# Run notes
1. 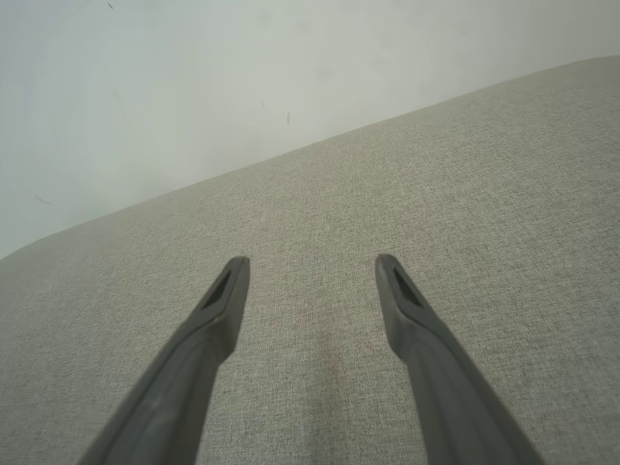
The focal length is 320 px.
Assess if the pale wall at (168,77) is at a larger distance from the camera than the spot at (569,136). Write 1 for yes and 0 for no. 1
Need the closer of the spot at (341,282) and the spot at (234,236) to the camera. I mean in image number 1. The spot at (341,282)
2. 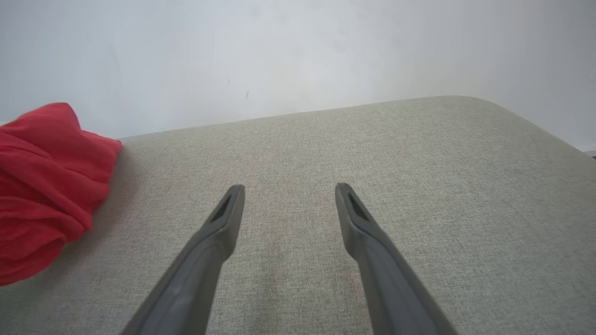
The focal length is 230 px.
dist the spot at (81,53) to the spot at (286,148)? 0.549 metres
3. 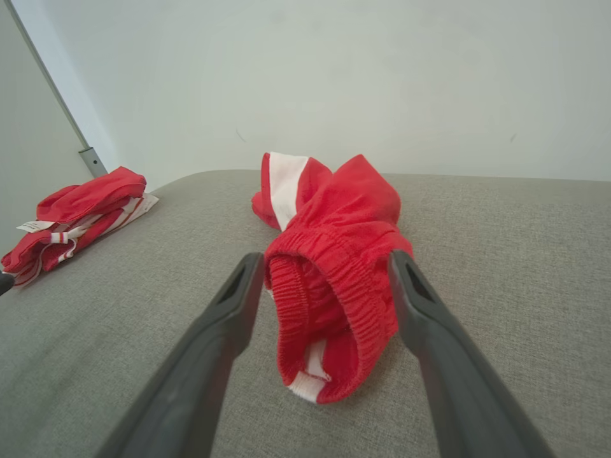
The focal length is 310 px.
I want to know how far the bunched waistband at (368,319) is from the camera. 0.141 metres
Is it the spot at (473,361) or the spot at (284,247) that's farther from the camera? The spot at (284,247)
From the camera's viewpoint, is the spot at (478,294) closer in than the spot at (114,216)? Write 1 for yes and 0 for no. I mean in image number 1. 1
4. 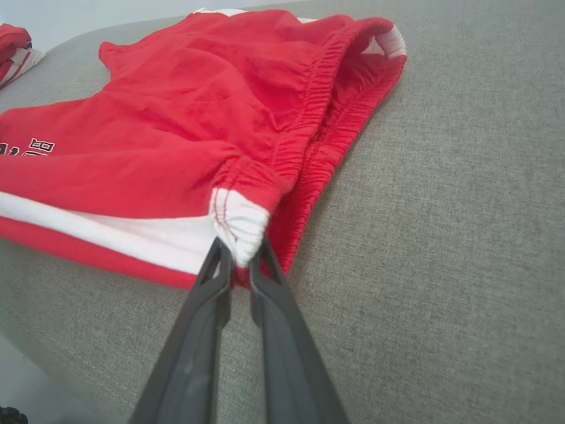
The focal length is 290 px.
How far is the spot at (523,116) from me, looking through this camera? 0.169 metres
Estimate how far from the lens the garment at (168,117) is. 0.204 metres
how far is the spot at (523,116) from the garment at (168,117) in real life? 0.214 metres
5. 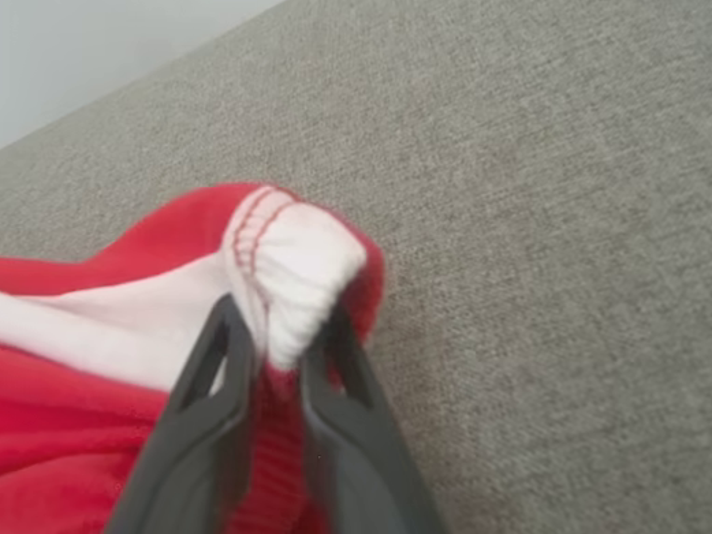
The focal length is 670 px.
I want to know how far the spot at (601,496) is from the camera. 0.095 metres
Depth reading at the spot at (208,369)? 0.089 metres
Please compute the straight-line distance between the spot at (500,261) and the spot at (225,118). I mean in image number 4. 0.166 metres
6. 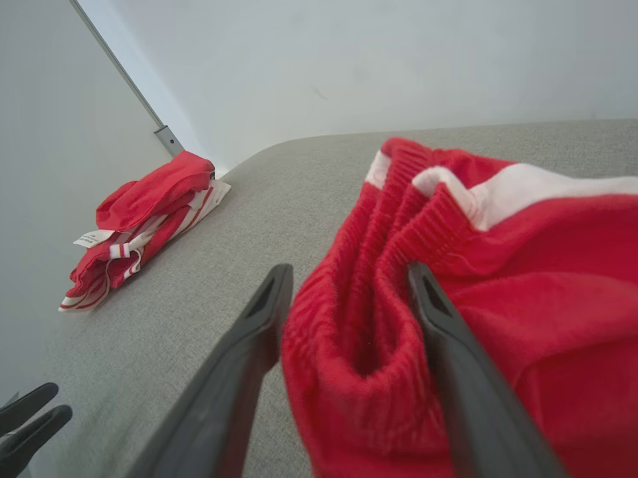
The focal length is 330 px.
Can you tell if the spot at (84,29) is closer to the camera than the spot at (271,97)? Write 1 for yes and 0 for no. 0
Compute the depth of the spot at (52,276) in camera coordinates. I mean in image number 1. 0.338 metres
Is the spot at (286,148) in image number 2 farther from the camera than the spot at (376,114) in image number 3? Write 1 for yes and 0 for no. 0
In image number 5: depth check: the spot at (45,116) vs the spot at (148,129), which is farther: The spot at (45,116)
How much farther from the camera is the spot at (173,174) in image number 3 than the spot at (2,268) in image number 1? 0.561 metres
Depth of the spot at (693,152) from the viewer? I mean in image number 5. 0.127 metres
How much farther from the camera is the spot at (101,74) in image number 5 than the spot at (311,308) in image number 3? 0.318 metres
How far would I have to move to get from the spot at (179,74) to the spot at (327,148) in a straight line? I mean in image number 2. 0.426 metres
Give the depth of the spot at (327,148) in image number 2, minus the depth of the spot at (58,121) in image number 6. -0.588 metres
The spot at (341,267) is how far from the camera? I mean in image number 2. 0.157 metres
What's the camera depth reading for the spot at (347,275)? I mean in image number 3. 0.139 metres
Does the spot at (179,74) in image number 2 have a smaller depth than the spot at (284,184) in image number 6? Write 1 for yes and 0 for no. 0
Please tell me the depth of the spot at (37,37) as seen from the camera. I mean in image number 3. 0.896 metres
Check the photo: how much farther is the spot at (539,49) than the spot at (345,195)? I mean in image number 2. 0.351 metres
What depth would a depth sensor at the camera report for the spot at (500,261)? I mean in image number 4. 0.128 metres
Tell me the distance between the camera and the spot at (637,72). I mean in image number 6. 0.318 metres
